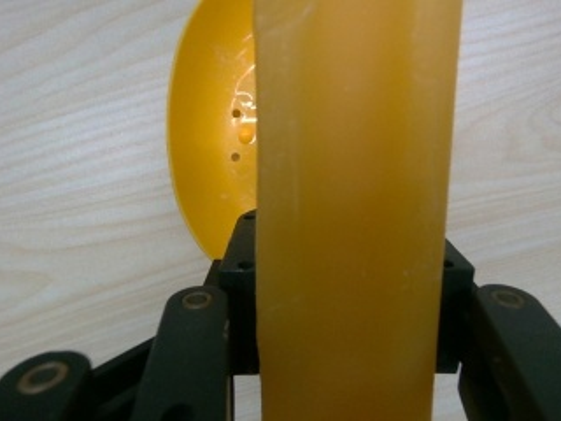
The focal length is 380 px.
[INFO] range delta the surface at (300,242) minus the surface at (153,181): -6 inches
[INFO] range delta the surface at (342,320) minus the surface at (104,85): -6 inches
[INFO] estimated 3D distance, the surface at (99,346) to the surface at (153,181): 4 inches
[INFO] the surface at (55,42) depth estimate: 8 inches
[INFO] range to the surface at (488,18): 8 inches
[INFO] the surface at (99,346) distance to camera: 8 inches
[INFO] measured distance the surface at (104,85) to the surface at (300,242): 7 inches
